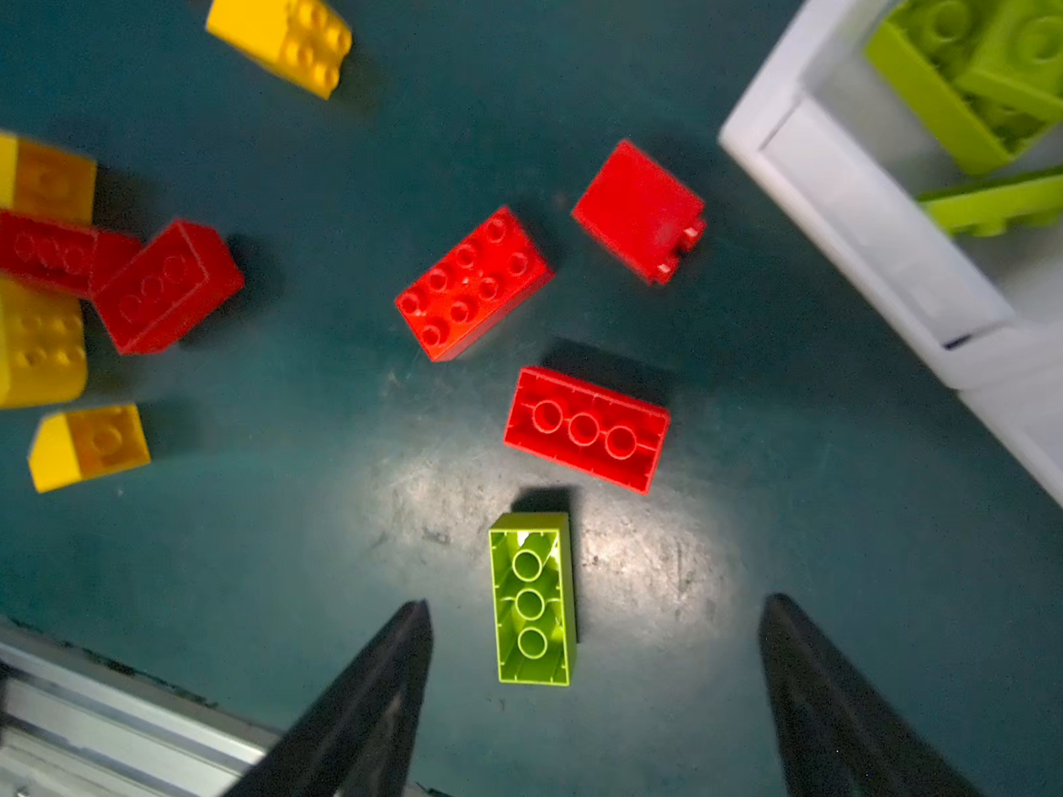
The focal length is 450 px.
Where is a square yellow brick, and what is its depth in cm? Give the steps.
Pixel: (89, 443)
Opposite edges: (76, 411), (93, 477)
Size in the image = √((93 − 76)² + (477 − 411)²) = 68 px
True size ≈ 3.2 cm
Depth = focal length × true size ÷ size in the image = 450 × 3.2 ÷ 68 = 21.2 cm
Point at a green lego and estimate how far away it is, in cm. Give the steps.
Pixel: (532, 574)
Opposite edges: (494, 602), (574, 597)
Size in the image = √((574 − 494)² + (602 − 597)²) = 80 px
True size ≈ 3.6 cm
Depth = focal length × true size ÷ size in the image = 450 × 3.6 ÷ 80 = 20.2 cm
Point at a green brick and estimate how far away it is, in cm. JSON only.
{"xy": [1041, 51], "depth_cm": 14.5}
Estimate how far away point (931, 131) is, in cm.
17.0
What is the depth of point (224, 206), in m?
0.233
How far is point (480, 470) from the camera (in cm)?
21.7
